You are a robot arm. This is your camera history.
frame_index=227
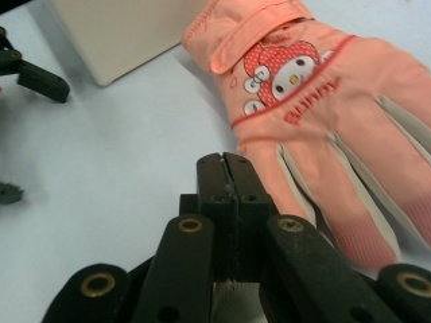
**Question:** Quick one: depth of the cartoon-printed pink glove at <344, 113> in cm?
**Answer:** 15.3 cm.

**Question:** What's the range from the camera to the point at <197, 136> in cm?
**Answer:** 21.0 cm.

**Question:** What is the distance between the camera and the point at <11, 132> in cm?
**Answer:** 23.5 cm.

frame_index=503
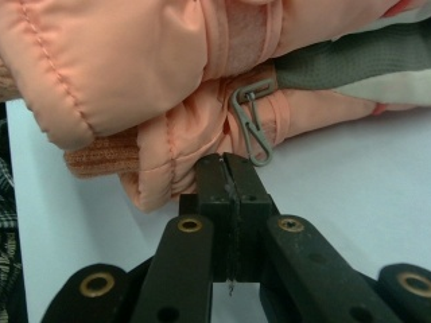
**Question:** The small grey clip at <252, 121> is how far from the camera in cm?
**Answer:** 11.0 cm.

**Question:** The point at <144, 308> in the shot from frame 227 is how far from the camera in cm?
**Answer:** 4.7 cm.

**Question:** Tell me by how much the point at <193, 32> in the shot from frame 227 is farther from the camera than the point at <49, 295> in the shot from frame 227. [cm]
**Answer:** 5.2 cm.

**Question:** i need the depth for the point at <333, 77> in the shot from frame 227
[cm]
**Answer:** 15.7 cm.

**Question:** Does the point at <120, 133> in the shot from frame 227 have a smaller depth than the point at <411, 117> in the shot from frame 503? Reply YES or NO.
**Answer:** NO.

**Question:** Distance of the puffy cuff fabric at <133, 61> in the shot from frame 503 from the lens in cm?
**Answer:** 7.9 cm.

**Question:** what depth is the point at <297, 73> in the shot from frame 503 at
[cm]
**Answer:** 12.0 cm.

